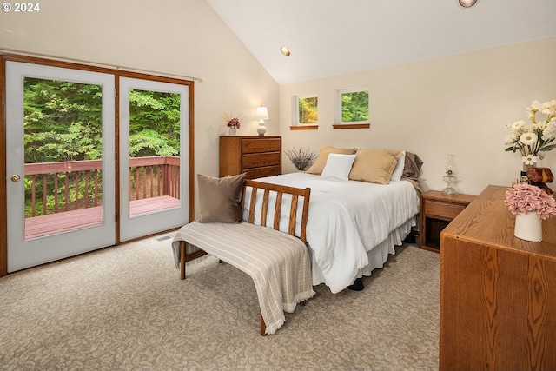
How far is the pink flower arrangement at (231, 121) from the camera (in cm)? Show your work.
Opposite edges: (224, 120), (240, 120)
True size ~ 23.8 cm
Size in the image = 240 - 224 = 16 px
Focal length ~ 300 px
Depth = focal length * true size / size in the image = 300 * 23.8 / 16 = 446.2 cm
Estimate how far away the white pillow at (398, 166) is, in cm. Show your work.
Opposite edges: (405, 151), (395, 181)
True size ~ 37.4 cm
Size in the image = sqrt((405 - 395)**2 + (181 - 151)**2) = 32 px
Depth = focal length * true size / size in the image = 300 * 37.4 / 32 = 350.6 cm
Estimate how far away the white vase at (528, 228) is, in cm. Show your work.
Opposite edges: (528, 212), (528, 241)
True size ~ 12.9 cm
Size in the image = 241 - 212 = 29 px
Depth = focal length * true size / size in the image = 300 * 12.9 / 29 = 133.4 cm
